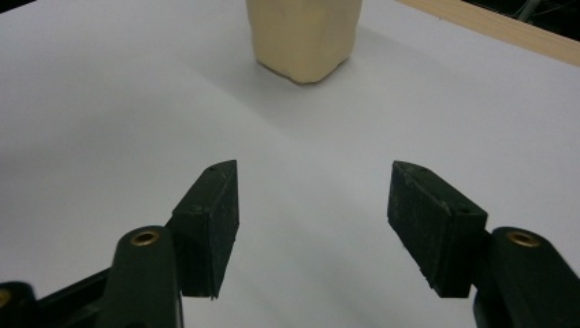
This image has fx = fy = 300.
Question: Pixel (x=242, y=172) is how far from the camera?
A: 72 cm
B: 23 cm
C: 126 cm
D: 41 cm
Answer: B

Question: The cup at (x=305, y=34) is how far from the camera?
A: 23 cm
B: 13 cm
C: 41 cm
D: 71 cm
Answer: A

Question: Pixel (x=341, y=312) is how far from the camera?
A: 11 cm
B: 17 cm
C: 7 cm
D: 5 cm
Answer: B

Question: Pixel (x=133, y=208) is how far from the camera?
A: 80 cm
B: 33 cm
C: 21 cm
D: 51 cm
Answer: C

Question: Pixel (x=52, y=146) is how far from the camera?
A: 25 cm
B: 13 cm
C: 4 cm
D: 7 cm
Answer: A

